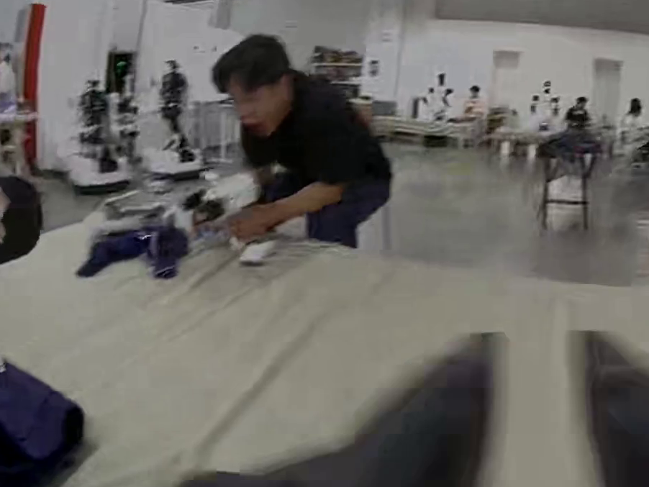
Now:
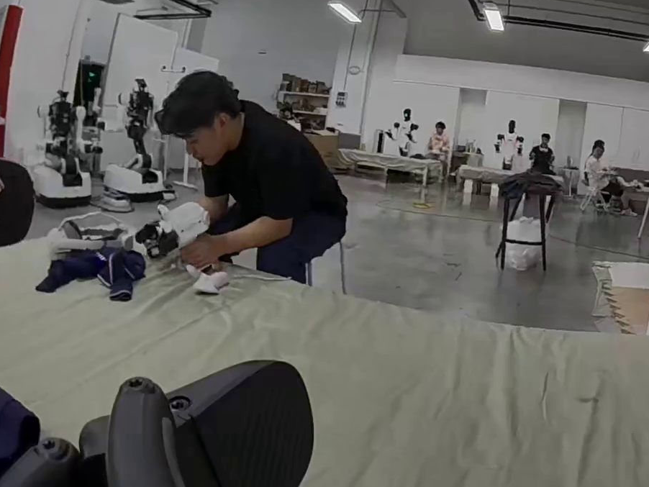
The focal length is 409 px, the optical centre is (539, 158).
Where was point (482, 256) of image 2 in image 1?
[522, 217]
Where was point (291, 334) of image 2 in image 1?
[344, 299]
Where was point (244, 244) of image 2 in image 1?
[292, 213]
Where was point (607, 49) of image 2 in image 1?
[641, 7]
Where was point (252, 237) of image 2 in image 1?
[300, 204]
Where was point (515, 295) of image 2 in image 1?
[558, 254]
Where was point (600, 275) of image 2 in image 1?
[643, 233]
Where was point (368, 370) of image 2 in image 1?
[424, 330]
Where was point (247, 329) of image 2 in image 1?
[298, 298]
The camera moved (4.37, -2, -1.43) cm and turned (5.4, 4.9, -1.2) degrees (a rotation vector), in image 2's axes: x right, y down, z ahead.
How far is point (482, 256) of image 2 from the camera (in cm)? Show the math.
Match in image 1: (522, 217)
Lens distortion: small
Corrected for the turn = (522, 217) rotated by (-5.4, -4.9, 1.2) degrees = (484, 257)
Parallax in x = 484 − 482 = 2 px, too small to triangulate
Depth by eye ≈ 357.9 cm
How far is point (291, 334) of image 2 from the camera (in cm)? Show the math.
Match in image 1: (344, 299)
Lens distortion: too large to triangulate
Depth by eye ≈ 71.8 cm
